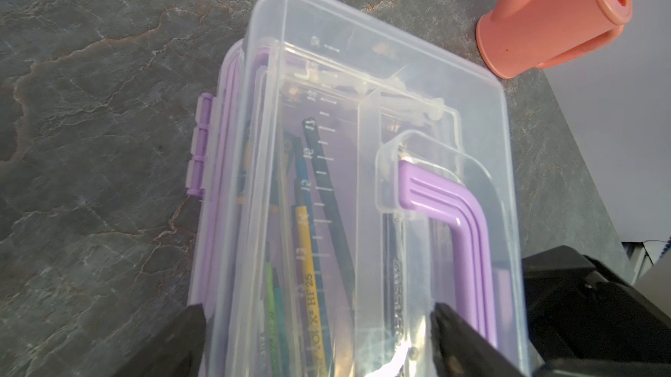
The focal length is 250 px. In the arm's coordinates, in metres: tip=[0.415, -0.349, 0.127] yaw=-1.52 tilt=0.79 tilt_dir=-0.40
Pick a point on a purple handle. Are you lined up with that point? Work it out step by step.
Purple handle: at (430, 194)
Where the gripper would land, going straight down: (252, 278)
Offset right in the image ≈ 0.053 m
Offset up in the image ≈ 0.046 m
Image right, in the arm's axes = (cos(yaw), sin(yaw)) = (cos(-1.52), sin(-1.52)) = (0.051, -0.999)
Image up, in the arm's axes = (-sin(yaw), cos(yaw)) = (0.999, 0.051)
Move = offset right × image right + offset up × image up = 0.053 × (0.051, -0.999) + 0.046 × (0.999, 0.051) = (0.049, -0.051) m
Goal = tip + move = (0.415, -0.349) + (0.049, -0.051) = (0.464, -0.400) m
Distance to move = √(0.049² + (-0.051)²) = 0.071 m
Lined up (within 0.02 m)? 0.071 ≥ 0.02, so no
